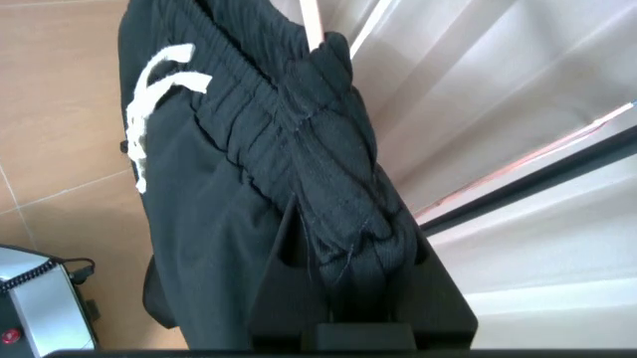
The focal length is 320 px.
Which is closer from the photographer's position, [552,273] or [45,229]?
[552,273]

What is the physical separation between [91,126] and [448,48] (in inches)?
48.97

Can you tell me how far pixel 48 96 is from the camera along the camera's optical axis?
1168mm

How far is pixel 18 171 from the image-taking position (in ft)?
3.398

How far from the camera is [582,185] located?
518mm

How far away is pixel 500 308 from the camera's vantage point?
2.492 ft

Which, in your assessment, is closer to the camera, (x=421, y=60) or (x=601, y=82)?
(x=601, y=82)

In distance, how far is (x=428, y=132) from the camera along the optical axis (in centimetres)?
72.7

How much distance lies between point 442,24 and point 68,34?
1.473 m

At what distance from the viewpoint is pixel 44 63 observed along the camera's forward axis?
1.211 meters

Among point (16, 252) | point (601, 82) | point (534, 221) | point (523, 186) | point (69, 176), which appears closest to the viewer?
point (523, 186)

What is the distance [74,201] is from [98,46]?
693mm

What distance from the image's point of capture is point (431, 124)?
2.329ft

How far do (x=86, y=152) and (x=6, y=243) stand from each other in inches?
14.31

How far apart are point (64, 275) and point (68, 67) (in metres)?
0.881

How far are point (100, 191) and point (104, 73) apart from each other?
522 mm

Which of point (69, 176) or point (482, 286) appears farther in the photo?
point (69, 176)

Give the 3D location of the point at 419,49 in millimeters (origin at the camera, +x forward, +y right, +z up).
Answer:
(676, 219, 277)

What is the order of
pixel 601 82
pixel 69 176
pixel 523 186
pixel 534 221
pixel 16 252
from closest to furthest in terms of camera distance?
pixel 523 186, pixel 601 82, pixel 534 221, pixel 16 252, pixel 69 176

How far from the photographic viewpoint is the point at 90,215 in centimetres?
106.9

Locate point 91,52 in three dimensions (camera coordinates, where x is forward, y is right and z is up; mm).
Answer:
(1303, -935, 525)

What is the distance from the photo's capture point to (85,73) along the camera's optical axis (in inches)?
49.54

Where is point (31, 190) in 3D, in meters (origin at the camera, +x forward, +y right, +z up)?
(1.030, -0.936, -0.038)
